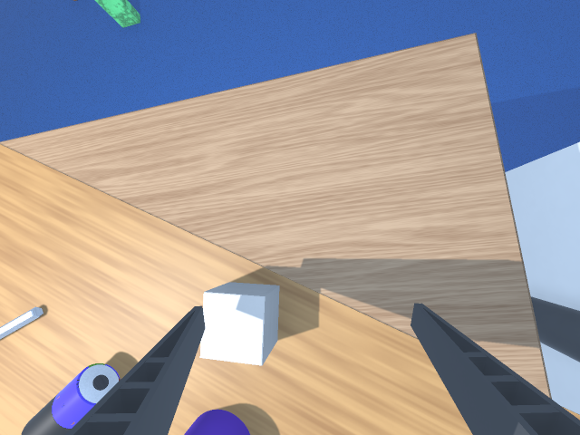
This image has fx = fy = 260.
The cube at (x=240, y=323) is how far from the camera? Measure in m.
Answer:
The depth is 0.13 m.
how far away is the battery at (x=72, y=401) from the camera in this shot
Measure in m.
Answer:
Close to 0.15 m.
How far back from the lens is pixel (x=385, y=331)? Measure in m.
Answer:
Pixel (x=385, y=331) sits about 0.14 m away.
